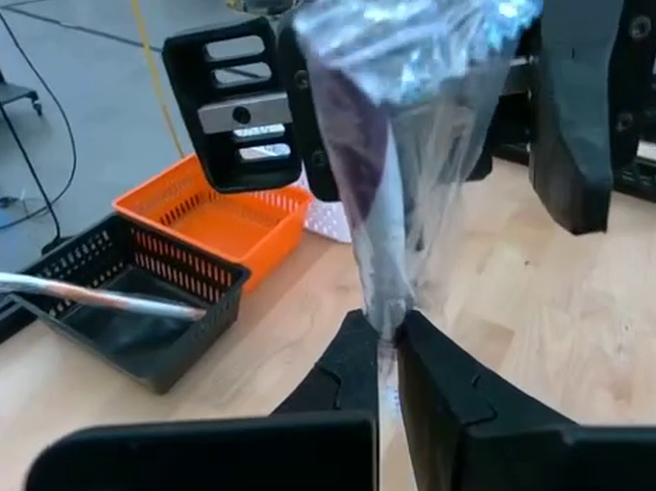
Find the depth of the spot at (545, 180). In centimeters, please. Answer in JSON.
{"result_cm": 9.1}
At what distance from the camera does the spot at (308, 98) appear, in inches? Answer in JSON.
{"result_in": 5.3}
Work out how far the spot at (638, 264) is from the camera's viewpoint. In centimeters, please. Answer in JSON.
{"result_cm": 43.8}
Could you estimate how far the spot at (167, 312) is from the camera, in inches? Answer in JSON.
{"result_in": 14.3}
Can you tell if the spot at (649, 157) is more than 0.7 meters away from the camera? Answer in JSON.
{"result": false}
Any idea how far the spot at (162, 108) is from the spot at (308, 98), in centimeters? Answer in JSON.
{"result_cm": 271.1}
